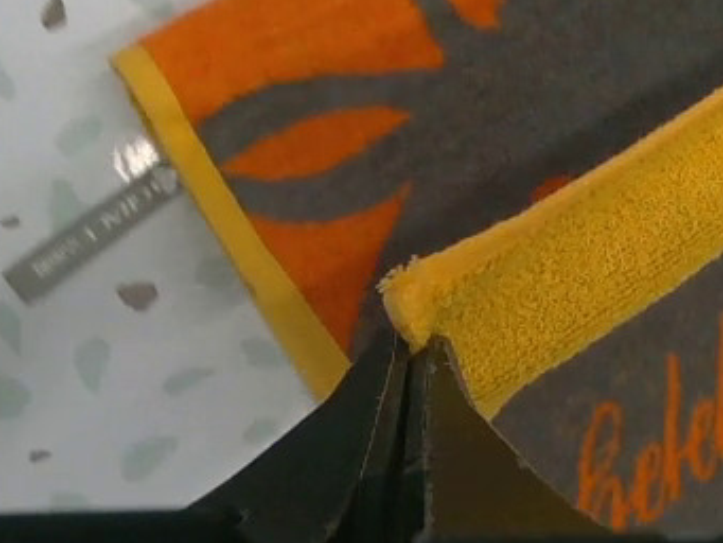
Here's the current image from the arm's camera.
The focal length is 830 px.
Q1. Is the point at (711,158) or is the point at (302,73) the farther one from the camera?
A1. The point at (302,73)

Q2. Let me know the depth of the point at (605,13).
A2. Roughly 25.7 centimeters

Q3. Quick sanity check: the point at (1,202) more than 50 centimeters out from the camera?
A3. No

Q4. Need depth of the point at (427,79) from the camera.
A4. Roughly 24.8 centimeters

